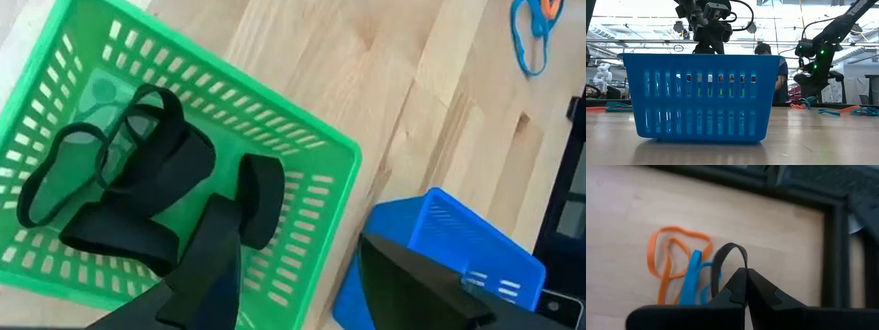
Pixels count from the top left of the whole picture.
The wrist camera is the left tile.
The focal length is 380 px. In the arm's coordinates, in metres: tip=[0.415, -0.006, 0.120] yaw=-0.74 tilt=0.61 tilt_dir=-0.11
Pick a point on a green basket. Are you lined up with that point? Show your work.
Green basket: at (2, 198)
Going straight down, the gripper lands at: (191, 225)
Error right in the picture ≈ -0.082 m
Error up in the picture ≈ 0.017 m
Picture right, in the arm's axes = (cos(yaw), sin(yaw)) = (cos(-0.74), sin(-0.74)) = (0.738, -0.674)
Picture up, in the arm's axes = (-sin(yaw), cos(yaw)) = (0.674, 0.738)
Move = error right * picture right + error up * picture up = -0.082 * (0.738, -0.674) + 0.017 * (0.674, 0.738) = (-0.049, 0.068) m
Target = tip + move = (0.415, -0.006) + (-0.049, 0.068) = (0.366, 0.062) m
Distance to move = sqrt((-0.049)^2 + 0.068^2) = 0.084 m
Lined up (within 0.02 m)? 0.084 >= 0.02, so no
